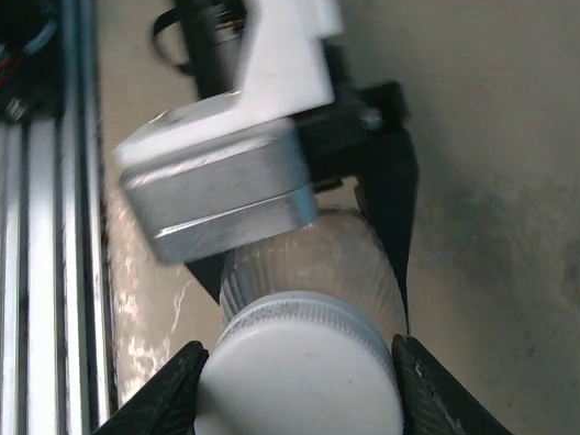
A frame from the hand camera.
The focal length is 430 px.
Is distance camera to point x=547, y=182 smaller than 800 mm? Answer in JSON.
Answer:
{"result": true}
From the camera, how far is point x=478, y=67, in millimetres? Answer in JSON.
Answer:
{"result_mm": 400}
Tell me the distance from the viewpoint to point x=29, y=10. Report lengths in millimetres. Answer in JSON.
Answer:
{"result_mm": 377}
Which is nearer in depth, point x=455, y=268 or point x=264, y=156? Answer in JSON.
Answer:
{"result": "point x=264, y=156"}
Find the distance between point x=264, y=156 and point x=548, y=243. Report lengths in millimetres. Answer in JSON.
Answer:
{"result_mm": 340}
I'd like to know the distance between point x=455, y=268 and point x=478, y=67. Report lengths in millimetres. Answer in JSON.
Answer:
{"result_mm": 196}
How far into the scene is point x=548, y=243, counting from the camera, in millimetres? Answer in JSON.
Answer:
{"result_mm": 349}
